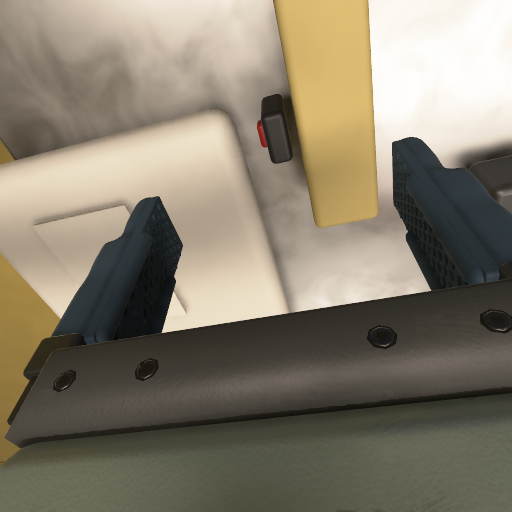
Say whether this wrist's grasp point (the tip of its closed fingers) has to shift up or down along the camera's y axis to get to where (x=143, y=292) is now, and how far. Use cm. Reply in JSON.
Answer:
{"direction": "down", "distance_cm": 3.7}

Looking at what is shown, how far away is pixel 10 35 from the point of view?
10.01 inches

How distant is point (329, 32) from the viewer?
197 millimetres

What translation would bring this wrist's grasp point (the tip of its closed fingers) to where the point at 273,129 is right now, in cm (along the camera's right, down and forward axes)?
(0.3, -5.9, 8.3)

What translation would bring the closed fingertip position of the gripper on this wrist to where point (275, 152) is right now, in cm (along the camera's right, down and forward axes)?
(0.5, -4.7, 9.3)

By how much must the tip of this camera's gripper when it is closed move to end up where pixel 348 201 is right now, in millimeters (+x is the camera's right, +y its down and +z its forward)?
(60, -16, 114)

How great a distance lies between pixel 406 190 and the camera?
12.4cm

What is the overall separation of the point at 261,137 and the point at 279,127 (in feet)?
0.068

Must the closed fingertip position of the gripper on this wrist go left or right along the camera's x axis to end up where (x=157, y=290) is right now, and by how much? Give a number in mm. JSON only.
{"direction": "left", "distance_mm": 45}

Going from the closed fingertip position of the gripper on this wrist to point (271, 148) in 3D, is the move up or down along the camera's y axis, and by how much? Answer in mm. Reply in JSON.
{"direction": "up", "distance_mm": 49}

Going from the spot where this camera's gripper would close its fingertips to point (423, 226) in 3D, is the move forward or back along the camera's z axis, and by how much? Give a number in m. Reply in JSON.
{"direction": "back", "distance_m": 0.039}

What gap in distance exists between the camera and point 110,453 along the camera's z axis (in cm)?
5.6

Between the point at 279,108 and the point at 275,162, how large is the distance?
0.035m

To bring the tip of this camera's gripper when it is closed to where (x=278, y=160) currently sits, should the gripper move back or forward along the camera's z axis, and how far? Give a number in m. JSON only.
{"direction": "forward", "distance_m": 0.097}

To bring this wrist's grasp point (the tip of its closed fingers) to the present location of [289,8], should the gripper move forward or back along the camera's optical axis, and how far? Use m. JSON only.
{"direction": "forward", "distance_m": 0.040}

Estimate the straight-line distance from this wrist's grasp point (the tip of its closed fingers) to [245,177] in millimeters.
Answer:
146

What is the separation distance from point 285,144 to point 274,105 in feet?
0.087

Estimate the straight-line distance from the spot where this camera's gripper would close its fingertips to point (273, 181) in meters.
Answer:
0.177

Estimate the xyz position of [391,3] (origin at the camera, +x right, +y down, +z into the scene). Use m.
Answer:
(0.090, -0.168, 0.237)

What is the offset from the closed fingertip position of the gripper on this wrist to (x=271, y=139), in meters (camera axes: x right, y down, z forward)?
(0.002, -0.054, 0.087)
